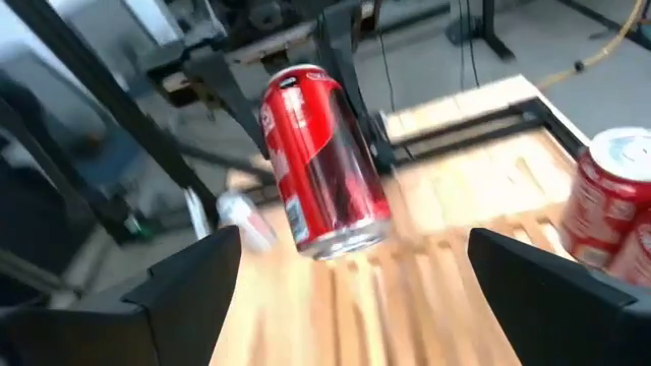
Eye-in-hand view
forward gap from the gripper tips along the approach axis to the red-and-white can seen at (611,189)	4.9 inches
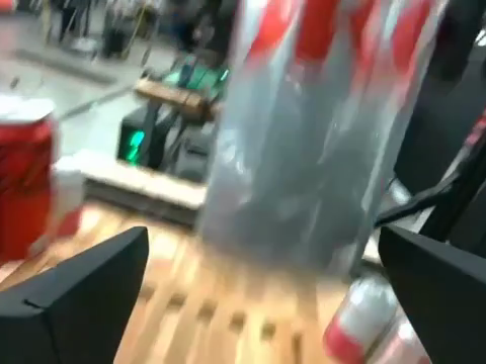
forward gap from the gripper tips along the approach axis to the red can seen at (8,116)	4.6 inches
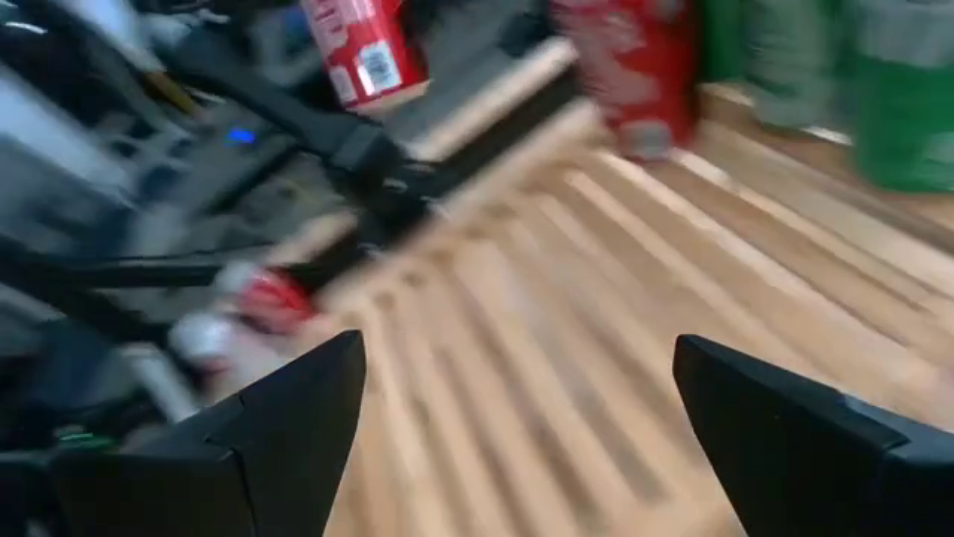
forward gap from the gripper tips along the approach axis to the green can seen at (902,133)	4.1 inches
